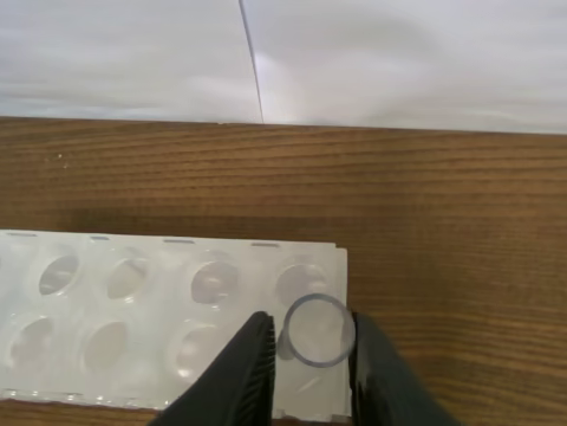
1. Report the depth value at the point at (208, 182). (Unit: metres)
Approximately 0.270 metres.
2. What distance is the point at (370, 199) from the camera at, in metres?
Around 0.253 metres.
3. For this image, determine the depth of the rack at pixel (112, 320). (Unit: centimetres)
The camera is 13.4 centimetres from the rack at pixel (112, 320).
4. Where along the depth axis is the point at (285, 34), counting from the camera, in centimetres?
The point at (285, 34) sits about 22.8 centimetres away.
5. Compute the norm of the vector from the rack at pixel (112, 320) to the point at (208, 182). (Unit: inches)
My estimate is 5.8 inches.
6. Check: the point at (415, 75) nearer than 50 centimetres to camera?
yep
